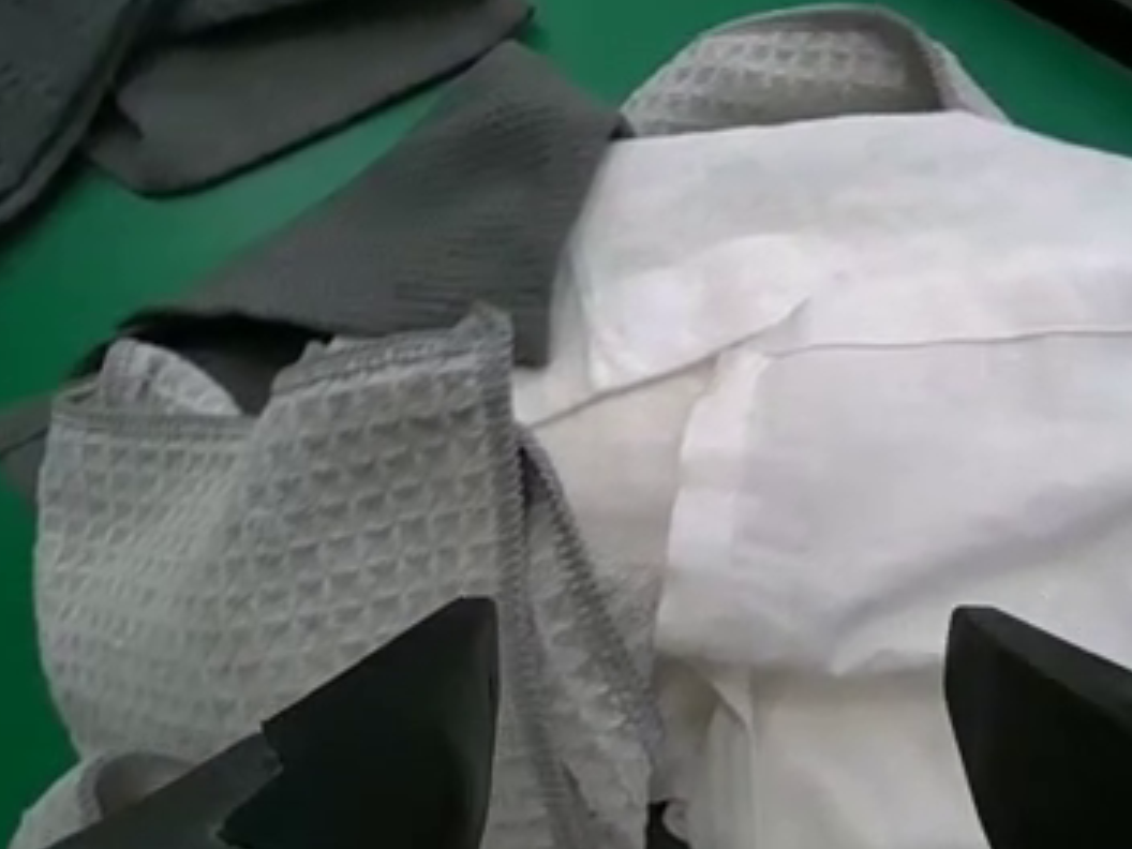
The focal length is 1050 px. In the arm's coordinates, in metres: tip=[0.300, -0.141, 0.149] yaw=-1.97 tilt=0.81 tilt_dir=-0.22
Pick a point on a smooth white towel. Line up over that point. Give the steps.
Smooth white towel: at (1001, 432)
Spot straight below the gripper: (787, 788)
Gap right in the picture ≈ 0.045 m
Gap up in the picture ≈ 0.059 m
Picture right, in the arm's axes = (cos(yaw), sin(yaw)) = (cos(-1.97), sin(-1.97)) = (-0.389, -0.921)
Picture up, in the arm's axes = (-sin(yaw), cos(yaw)) = (0.921, -0.389)
Move = gap right × picture right + gap up × picture up = 0.045 × (-0.389, -0.921) + 0.059 × (0.921, -0.389) = (0.037, -0.064) m
Goal = tip + move = (0.300, -0.141) + (0.037, -0.064) = (0.337, -0.205) m
Distance to move = √(0.037² + (-0.064)²) = 0.074 m
Lined up already (within 0.02 m)? 0.074 ≥ 0.02, so no
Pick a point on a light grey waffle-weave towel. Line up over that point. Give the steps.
Light grey waffle-weave towel: at (300, 525)
Spot straight below the gripper: (787, 788)
Gap right in the picture ≈ -0.086 m
Gap up in the picture ≈ 0.044 m
Picture right, in the arm's axes = (cos(yaw), sin(yaw)) = (cos(-1.97), sin(-1.97)) = (-0.389, -0.921)
Picture up, in the arm's axes = (-sin(yaw), cos(yaw)) = (0.921, -0.389)
Move = gap right × picture right + gap up × picture up = -0.086 × (-0.389, -0.921) + 0.044 × (0.921, -0.389) = (0.074, 0.062) m
Goal = tip + move = (0.300, -0.141) + (0.074, 0.062) = (0.374, -0.079) m
Distance to move = √(0.074² + 0.062²) = 0.097 m
Lined up already (within 0.02 m)? 0.097 ≥ 0.02, so no
